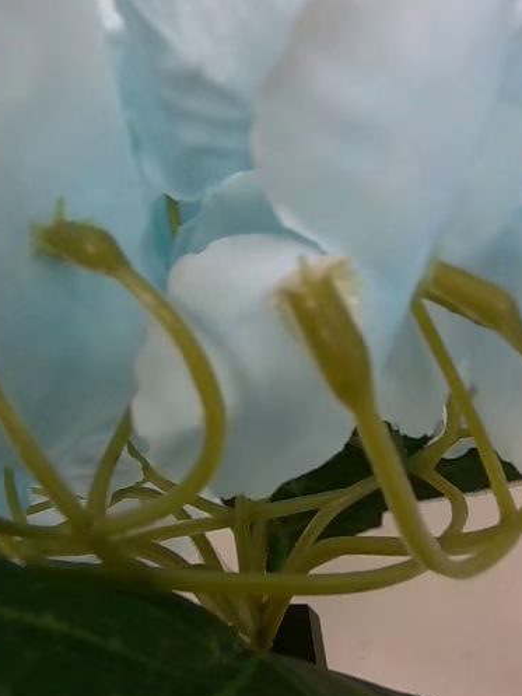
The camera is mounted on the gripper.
Let me check the distance from the surface at 403,586 to the surface at 399,605. [inches]

0.3 in or so.

Find the depth of the surface at 378,590. [inches]

Roughly 7.2 in.

So how far away from us is the surface at 447,686 in this picture? [inches]

The camera is 7.0 in from the surface at 447,686.

Say the depth of the surface at 518,608. [inches]

That's 6.7 in.

For this image, determine the depth of the surface at 399,605. [inches]

Around 7.1 in.

If I'm looking through this camera, how far away is the surface at 403,586? [inches]

7.1 in, roughly.

is the surface at 482,605 further away than 3 in from cam
(yes/no)

Yes

